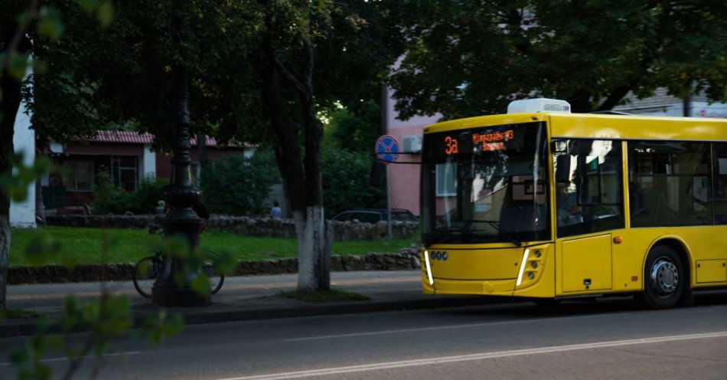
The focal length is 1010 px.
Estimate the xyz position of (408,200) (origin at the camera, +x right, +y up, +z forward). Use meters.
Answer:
(2.12, -0.49, 47.91)

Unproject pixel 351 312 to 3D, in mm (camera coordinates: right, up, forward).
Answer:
(-182, -1870, 15492)

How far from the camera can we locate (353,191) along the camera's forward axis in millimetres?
44344

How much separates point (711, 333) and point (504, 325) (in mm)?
2552

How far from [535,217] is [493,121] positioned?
155cm

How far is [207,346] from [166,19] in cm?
506

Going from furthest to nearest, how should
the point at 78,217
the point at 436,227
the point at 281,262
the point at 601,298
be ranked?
1. the point at 78,217
2. the point at 281,262
3. the point at 601,298
4. the point at 436,227

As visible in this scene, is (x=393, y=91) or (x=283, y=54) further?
(x=393, y=91)

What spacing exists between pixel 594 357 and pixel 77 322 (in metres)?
7.79

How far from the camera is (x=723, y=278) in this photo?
15.7 m

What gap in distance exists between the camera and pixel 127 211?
144ft

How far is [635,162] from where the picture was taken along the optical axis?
15008 millimetres

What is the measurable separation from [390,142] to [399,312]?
20.5 feet

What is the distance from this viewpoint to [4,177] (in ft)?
6.46

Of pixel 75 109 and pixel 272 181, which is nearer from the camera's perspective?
pixel 75 109

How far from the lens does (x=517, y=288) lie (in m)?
13.8

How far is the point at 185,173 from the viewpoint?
1507 cm

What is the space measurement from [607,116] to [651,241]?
1969 millimetres

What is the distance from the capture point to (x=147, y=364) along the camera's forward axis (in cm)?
952

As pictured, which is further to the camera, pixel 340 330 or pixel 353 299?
pixel 353 299

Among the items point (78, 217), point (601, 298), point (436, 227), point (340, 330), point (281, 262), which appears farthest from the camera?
point (78, 217)

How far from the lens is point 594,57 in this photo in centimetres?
1647

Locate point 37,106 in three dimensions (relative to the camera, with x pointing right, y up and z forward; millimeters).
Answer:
(-4893, 1256, 15156)
